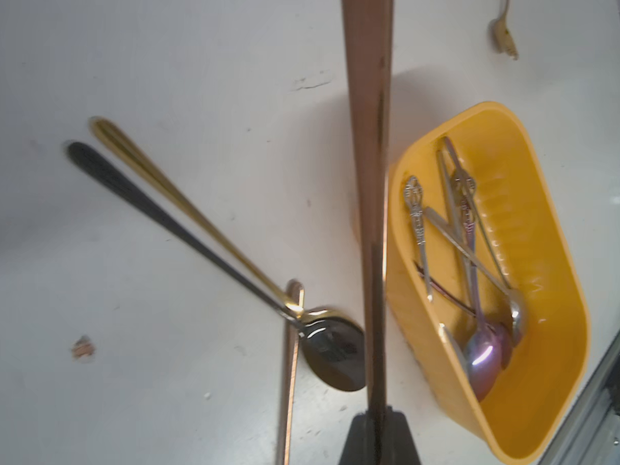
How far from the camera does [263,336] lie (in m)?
0.236

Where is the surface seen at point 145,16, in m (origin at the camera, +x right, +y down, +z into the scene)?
(-0.096, -0.122, 0.222)

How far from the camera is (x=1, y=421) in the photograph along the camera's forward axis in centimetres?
18.5

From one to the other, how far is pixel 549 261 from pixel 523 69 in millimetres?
236

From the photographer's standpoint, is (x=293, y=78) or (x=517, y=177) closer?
(x=293, y=78)

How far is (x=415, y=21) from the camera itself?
0.314m

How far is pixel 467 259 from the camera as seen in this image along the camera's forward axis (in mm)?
308

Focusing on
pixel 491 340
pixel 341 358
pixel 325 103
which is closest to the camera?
pixel 341 358

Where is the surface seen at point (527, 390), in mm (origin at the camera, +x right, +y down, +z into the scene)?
(195, 132, 284)

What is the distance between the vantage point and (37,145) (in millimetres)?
197

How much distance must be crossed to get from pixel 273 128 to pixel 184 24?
7.9 cm

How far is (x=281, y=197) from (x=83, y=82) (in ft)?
0.406

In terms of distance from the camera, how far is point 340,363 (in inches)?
9.52

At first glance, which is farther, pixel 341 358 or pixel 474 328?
pixel 474 328

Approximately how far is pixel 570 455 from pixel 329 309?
347mm

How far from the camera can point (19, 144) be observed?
0.639 feet

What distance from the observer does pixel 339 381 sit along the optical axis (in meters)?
0.242
